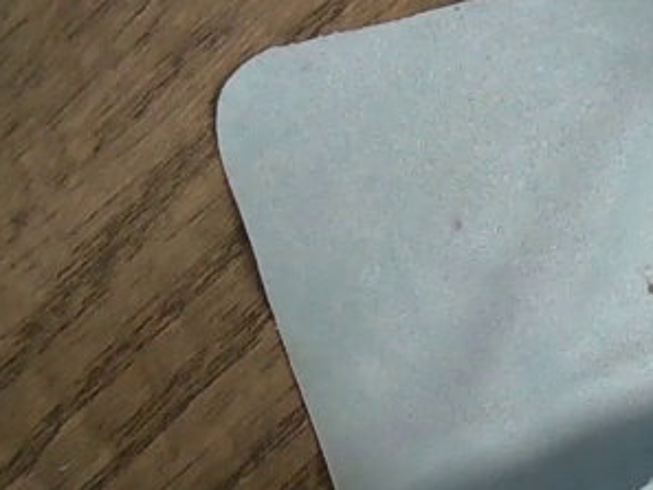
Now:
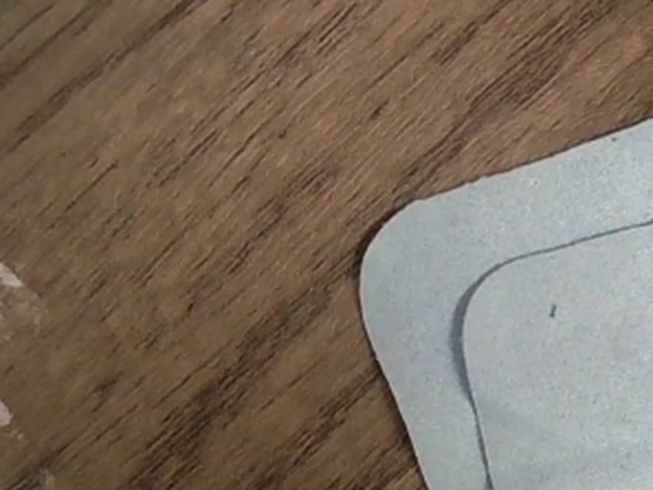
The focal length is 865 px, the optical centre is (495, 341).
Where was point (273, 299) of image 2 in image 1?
[173, 143]
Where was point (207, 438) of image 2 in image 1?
[115, 267]
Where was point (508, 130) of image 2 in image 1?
out of view
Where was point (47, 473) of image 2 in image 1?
out of view
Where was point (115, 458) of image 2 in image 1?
[29, 285]
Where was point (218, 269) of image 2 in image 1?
[122, 114]
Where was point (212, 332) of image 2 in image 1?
[117, 172]
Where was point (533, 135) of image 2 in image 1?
[406, 0]
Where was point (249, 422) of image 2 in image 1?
[153, 254]
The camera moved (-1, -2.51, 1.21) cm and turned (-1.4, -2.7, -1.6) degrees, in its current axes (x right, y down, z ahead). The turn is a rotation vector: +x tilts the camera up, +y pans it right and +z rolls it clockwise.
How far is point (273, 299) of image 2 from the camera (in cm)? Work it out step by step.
Match in image 1: (173, 143)
Lens distortion: small
Without the rotation = (173, 143) rotated by (1.4, 2.7, 1.6) degrees = (223, 116)
Disparity in y = 116 − 299 = -183 px
Pixels from centre = 116 − 341 = -225 px
Depth = (focal length × move down − pixels from centre × move ahead) ÷ disparity = (865 × (-2.51) − (-225) × 1.21) ÷ (-183) = (-2171.15 − (-272.25)) ÷ (-183) = -1898.9 ÷ (-183) = 10.4 cm
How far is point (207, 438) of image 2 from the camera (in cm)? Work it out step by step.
Match in image 1: (115, 267)
Lens distortion: small
Without the rotation = (115, 267) rotated by (1.4, 2.7, 1.6) degrees = (164, 237)
Disparity in y = 237 − 438 = -201 px
Pixels from centre = 237 − 341 = -104 px
Depth = (focal length × move down − pixels from centre × move ahead) ÷ disparity = (865 × (-2.51) − (-104) × 1.21) ÷ (-201) = (-2171.15 − (-125.84)) ÷ (-201) = -2045.31 ÷ (-201) = 10.2 cm
